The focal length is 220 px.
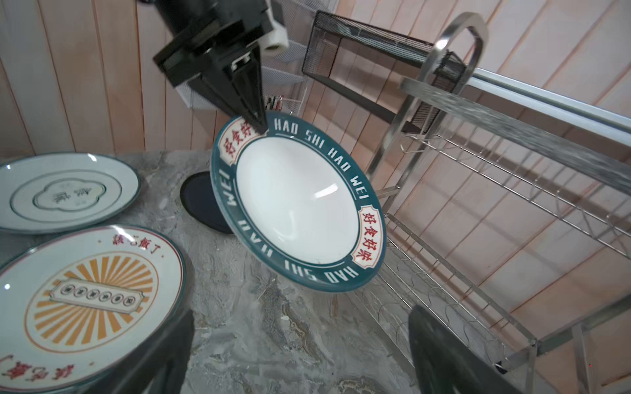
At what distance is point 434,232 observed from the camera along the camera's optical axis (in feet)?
1.777

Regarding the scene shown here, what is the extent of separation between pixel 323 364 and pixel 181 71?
1.209 ft

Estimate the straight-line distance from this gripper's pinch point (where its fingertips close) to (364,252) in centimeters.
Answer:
14.3

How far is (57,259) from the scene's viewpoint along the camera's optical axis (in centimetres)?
29.9

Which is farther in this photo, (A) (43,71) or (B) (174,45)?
(A) (43,71)

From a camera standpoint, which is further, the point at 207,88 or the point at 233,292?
the point at 233,292

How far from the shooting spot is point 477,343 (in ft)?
1.377

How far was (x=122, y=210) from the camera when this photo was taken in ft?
1.282

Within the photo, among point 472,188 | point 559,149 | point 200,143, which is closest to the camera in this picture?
point 559,149

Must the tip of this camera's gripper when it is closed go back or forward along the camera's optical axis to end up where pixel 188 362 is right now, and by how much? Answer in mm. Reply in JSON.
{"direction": "back", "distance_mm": 18}

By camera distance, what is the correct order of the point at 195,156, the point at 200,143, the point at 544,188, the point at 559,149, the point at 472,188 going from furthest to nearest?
the point at 200,143
the point at 195,156
the point at 472,188
the point at 544,188
the point at 559,149

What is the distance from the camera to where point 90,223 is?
0.340 m

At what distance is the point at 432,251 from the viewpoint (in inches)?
19.35

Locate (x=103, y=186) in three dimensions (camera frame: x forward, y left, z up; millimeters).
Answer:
(413, 367, 13)

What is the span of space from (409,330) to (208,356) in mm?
273

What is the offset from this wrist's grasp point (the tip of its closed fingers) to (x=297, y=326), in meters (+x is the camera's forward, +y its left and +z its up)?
(0.241, 0.004, -0.138)

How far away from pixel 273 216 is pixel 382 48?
0.426 m

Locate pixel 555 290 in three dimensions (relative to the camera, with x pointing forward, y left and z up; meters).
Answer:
(0.407, -0.470, -0.166)

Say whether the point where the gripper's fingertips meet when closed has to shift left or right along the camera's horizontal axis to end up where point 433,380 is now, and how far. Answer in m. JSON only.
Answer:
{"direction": "right", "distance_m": 0.049}

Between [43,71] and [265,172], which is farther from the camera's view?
[43,71]

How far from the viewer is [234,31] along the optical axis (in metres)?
0.179

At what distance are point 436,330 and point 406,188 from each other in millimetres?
553

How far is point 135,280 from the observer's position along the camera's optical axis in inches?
12.21

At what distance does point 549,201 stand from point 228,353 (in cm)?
58.4

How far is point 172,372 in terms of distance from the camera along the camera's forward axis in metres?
0.068

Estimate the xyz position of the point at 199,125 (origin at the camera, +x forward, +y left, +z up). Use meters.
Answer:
(0.659, 0.300, 0.190)

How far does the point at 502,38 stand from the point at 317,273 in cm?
54.9
